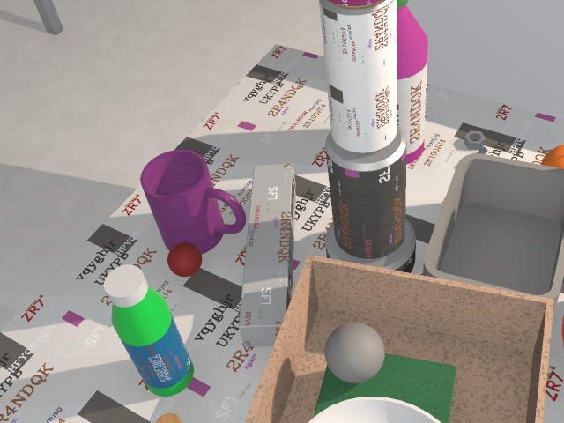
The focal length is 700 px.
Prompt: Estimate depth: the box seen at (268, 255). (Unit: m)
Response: 0.655 m

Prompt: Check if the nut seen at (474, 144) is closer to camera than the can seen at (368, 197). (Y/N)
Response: N

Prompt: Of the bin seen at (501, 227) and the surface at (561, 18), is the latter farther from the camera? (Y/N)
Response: Y

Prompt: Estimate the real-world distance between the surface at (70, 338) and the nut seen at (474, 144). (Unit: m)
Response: 0.464 m

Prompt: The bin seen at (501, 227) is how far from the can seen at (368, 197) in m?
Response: 0.185 m

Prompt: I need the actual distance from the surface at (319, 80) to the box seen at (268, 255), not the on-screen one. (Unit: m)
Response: 0.309 m

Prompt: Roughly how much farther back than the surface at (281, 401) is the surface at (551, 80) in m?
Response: 0.414 m

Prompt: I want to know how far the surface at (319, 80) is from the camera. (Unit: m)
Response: 0.878 m

